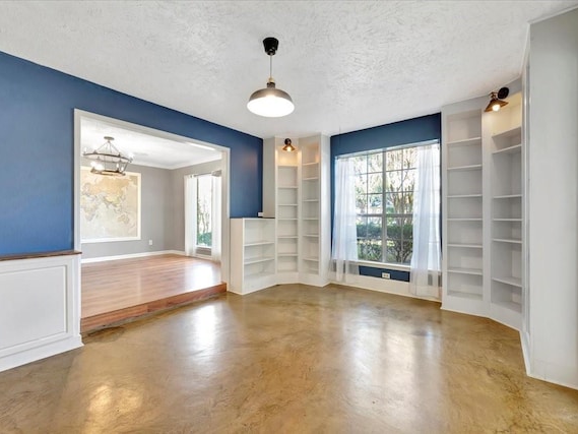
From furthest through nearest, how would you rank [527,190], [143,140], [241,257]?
[143,140]
[241,257]
[527,190]

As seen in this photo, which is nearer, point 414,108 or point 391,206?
point 414,108

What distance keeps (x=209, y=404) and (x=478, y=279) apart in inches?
143

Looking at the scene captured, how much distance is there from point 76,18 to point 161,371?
286 centimetres

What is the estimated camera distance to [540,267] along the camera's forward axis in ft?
6.82

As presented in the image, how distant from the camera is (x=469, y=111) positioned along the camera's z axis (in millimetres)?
3548

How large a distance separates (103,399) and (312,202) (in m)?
4.16

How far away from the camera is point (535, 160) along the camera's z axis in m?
2.10

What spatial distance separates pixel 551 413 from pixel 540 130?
6.56 ft

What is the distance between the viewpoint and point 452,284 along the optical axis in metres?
3.78

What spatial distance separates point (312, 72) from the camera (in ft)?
9.22

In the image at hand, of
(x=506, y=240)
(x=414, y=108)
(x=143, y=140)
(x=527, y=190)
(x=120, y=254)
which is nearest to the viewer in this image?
(x=527, y=190)

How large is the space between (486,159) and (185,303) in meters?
4.53

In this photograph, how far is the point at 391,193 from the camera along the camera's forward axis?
4567 mm

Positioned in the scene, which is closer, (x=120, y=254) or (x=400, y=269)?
(x=400, y=269)

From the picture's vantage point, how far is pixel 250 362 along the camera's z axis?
2373 mm

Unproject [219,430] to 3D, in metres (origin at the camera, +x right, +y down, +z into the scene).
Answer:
(-0.41, 1.28, 1.61)

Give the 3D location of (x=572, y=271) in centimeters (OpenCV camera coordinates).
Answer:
(210, 41, 198)

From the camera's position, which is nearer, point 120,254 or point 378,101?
point 378,101

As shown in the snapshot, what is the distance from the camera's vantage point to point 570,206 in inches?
78.1

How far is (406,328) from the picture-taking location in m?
3.09

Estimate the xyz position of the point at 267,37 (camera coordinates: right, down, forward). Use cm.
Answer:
(-18, -150, 225)

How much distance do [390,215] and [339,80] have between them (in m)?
2.48
